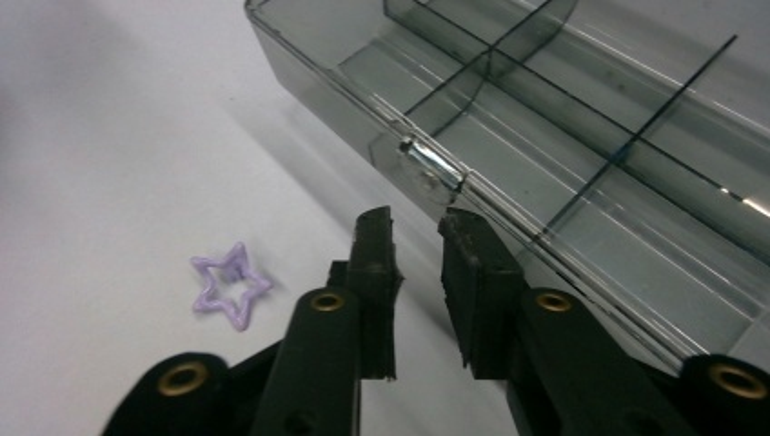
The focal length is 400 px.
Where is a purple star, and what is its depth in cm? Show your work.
Position in the image: (233, 267)
Opposite edges: (207, 311), (245, 252)
Apparent span = √((245 - 207)² + (311 - 252)²) = 70 px
Real span ≈ 2.4 cm
Distance = focal length × real span / apparent span = 400 × 2.4 / 70 = 13.7 cm
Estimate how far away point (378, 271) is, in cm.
7.5
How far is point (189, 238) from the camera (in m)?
0.15
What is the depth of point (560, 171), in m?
0.15
